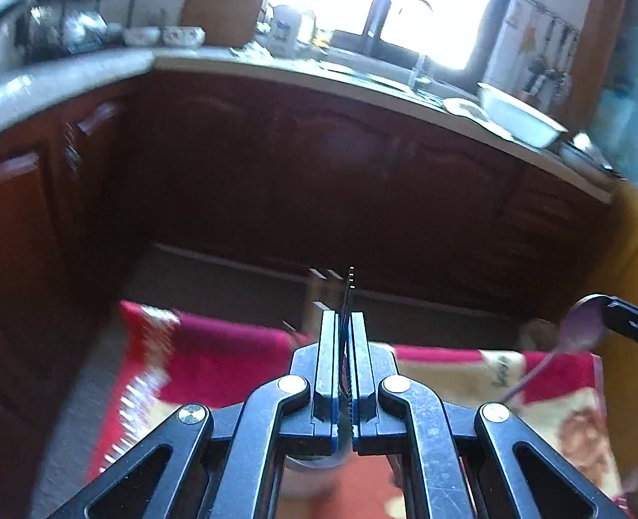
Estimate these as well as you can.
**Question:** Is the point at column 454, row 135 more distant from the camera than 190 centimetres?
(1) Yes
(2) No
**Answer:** (2)

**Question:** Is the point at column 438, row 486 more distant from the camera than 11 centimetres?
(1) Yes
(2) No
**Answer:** (2)

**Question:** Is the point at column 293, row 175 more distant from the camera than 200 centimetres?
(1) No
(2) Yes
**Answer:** (1)

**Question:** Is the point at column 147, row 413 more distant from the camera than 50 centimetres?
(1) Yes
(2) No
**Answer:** (2)

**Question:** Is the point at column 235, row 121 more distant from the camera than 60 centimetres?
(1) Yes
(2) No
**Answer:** (1)

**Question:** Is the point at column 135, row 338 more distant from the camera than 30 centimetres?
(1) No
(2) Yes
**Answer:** (2)

